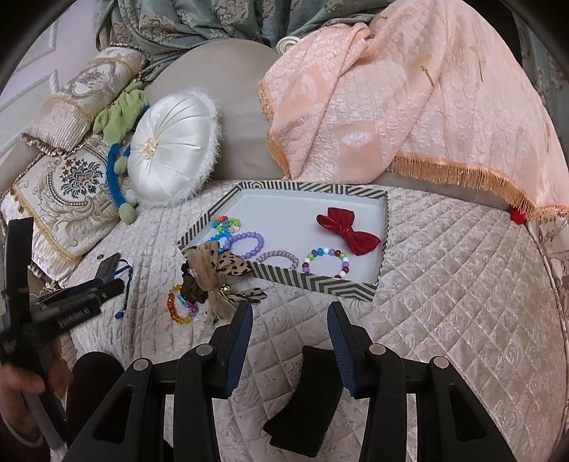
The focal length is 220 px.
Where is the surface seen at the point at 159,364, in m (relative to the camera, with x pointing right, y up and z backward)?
(-0.051, -0.046, -0.070)

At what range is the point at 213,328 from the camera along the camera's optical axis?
0.855 ft

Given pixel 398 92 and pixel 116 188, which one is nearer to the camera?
pixel 398 92

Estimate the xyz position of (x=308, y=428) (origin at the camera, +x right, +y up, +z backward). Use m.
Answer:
(0.018, -0.147, -0.139)

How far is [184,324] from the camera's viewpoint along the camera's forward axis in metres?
0.268

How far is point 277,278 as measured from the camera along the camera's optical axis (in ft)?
0.970

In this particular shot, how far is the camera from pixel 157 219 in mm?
531

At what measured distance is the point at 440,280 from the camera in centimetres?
25.6

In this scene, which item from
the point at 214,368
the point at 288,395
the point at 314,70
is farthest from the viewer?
the point at 314,70

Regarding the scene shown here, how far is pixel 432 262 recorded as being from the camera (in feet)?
0.923

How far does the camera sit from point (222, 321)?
0.868 feet

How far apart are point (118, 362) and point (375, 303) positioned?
39.0cm

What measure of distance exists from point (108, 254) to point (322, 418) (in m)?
0.625

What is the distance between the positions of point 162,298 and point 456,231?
20.83 inches

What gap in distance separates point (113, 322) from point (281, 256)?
1.077 feet

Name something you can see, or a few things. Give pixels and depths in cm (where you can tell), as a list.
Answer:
- grey hair tie (277,258)
- red bow (347,231): 32.9 cm
- purple bead bracelet (245,243)
- leopard bow (221,270): 26.4 cm
- green-blue toy (120,118): 56.6 cm
- multicolour bead bracelet (325,263)

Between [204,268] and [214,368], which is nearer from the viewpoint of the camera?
[214,368]

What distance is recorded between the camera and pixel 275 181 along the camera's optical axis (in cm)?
46.1
